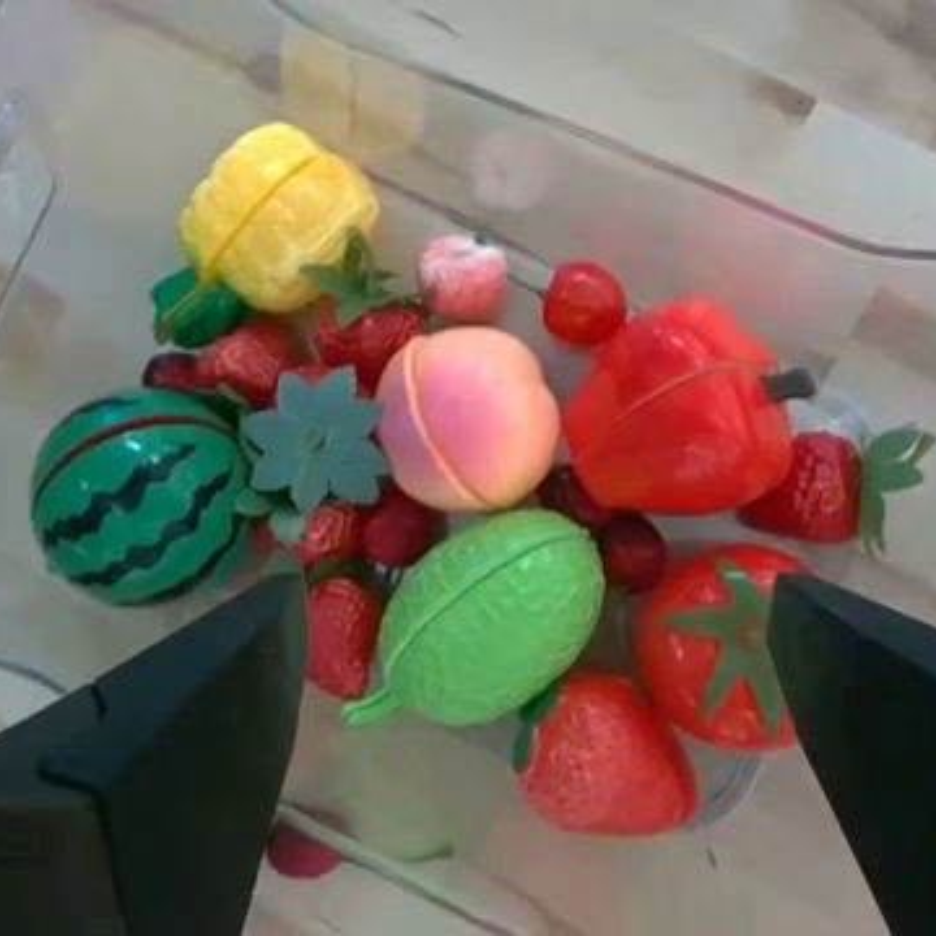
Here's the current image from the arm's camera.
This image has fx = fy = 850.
Looking at the striped melon and the tomato located at <726, 640>, the one lying farther from the gripper's fingertips is the striped melon.
In this photo, the way the green fruit located at <492, 617> must go, left or right, to reach the striped melon is left.
